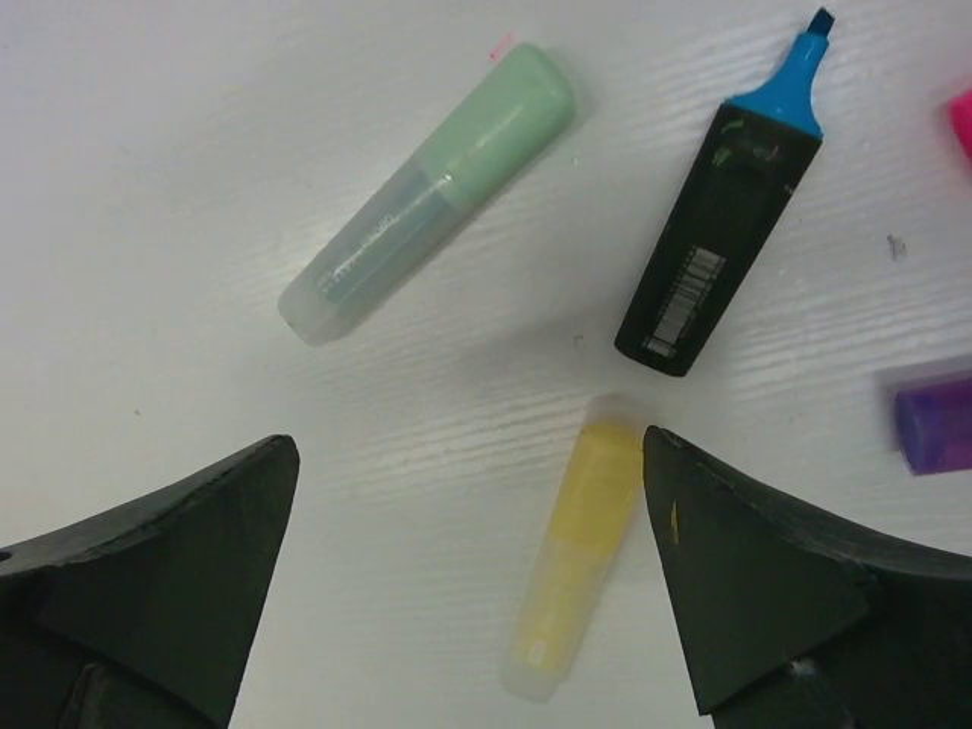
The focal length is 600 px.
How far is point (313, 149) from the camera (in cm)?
19.6
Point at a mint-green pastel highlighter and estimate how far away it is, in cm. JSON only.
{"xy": [521, 105], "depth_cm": 16.1}
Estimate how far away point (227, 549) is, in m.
0.110
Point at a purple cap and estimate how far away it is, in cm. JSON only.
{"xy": [933, 413], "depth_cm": 16.0}
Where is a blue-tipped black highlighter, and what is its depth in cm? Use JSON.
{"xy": [764, 137], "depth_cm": 15.0}
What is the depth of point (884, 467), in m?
0.181
